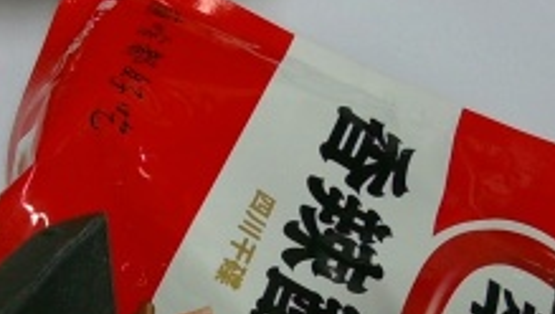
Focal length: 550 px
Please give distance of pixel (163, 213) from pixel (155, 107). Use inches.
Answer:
1
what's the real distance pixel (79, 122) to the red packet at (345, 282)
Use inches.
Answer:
3
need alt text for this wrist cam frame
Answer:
Close-up of a red and white packet with Chinese lettering, lying tilted on a pale surface.
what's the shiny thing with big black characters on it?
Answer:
a plastic food packet
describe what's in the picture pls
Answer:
A glossy red and off-white packet with bold black and smaller gold Chinese characters lies at an angle on a whitish surface, with a dark angular object at the lower left.
